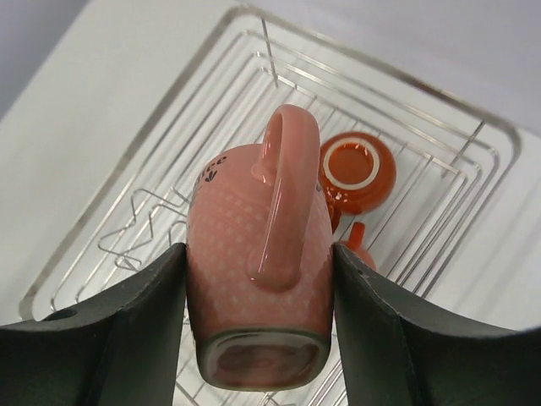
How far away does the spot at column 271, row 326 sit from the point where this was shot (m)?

0.100 m

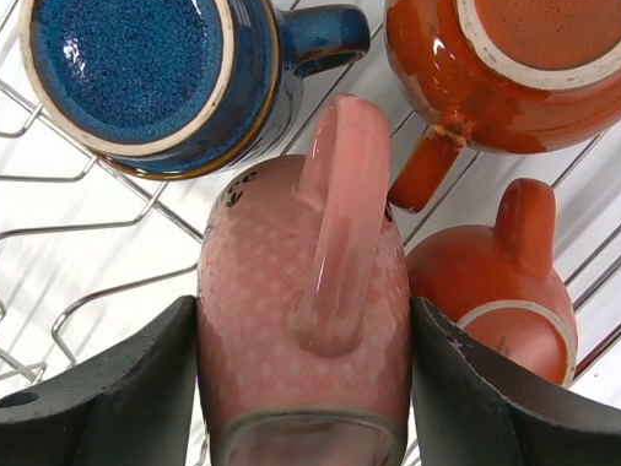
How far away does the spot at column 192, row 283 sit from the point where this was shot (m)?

0.222 m

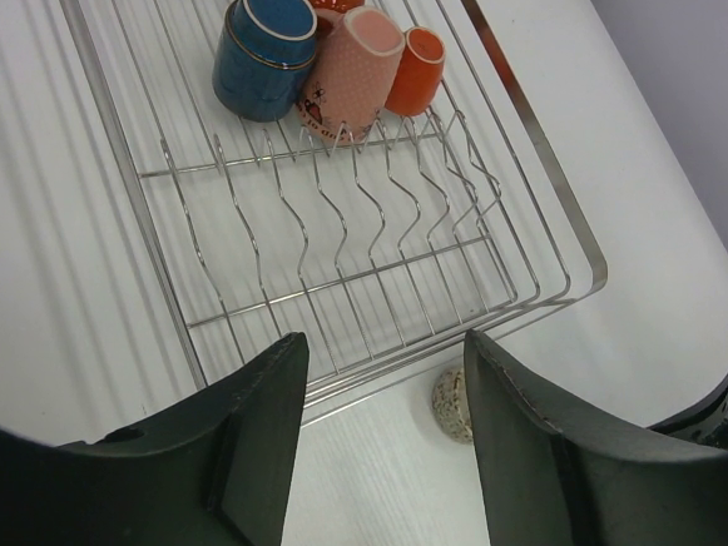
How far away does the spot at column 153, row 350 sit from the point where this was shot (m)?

0.317 m

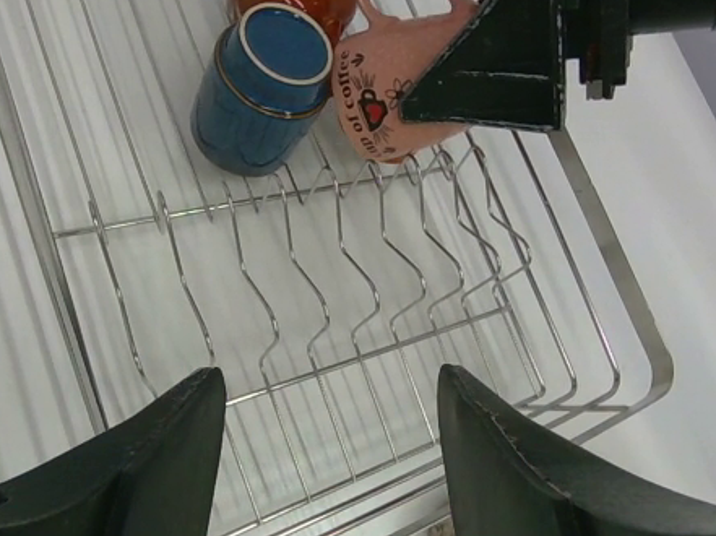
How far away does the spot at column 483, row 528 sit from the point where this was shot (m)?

0.104 m

